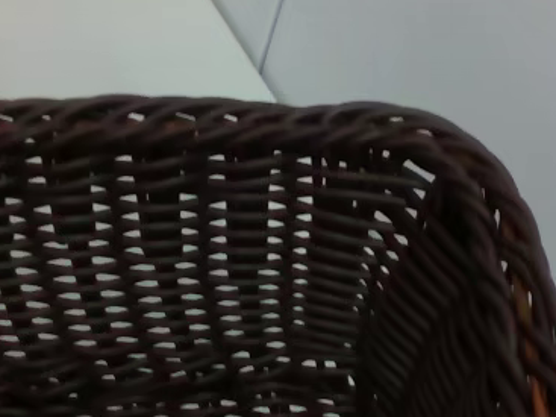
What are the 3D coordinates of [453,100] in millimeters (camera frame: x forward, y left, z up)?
(432, -83, 51)

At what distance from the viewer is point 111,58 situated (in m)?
0.55

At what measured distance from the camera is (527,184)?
1.305 feet

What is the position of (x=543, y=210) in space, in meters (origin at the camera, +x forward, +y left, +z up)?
(0.391, -0.114, -0.001)

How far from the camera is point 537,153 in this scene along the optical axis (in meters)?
0.39

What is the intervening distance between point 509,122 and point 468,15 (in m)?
0.05

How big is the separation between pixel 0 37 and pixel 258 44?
0.15m

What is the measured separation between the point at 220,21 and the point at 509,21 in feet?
0.84

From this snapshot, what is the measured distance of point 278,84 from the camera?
57.2cm

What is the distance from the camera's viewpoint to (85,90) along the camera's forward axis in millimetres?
526

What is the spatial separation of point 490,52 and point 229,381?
0.603ft

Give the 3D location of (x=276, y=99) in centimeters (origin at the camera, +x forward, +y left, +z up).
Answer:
(57.7, 0.1, 6.8)

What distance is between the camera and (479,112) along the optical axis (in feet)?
1.37

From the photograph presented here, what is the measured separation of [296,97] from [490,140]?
170 mm

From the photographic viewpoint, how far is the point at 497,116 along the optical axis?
40.8 centimetres

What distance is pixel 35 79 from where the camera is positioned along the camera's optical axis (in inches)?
20.49

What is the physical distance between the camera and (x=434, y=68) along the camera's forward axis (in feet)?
1.45
